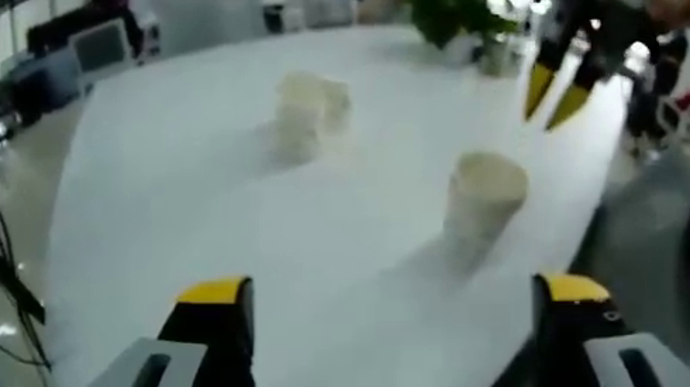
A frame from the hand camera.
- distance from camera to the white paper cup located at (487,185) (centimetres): 26.5
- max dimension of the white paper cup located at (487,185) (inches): 3.7
